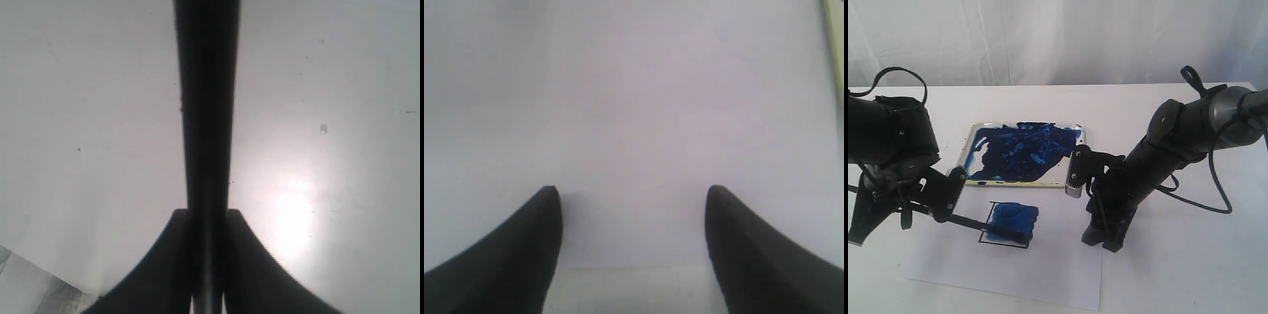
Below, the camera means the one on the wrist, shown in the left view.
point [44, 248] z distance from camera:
56.0 centimeters
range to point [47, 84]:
19.4 centimeters
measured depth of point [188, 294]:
10.0 centimeters
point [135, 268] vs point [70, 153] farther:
Point [70, 153]
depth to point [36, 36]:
16.5 centimeters
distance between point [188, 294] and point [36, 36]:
13.7 centimeters
